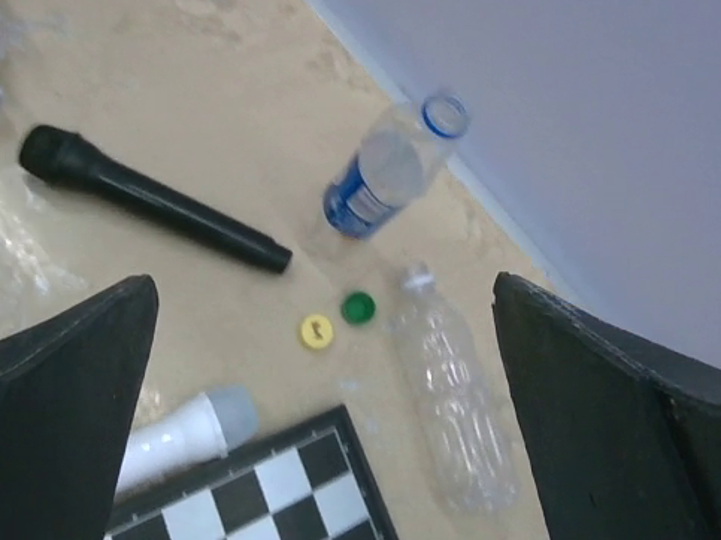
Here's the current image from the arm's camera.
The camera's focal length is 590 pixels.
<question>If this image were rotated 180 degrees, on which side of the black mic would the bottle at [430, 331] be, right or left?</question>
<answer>Left.</answer>
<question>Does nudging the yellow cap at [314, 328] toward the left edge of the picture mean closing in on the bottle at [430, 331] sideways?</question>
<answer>No.</answer>
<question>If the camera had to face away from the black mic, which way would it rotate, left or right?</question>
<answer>Right.</answer>
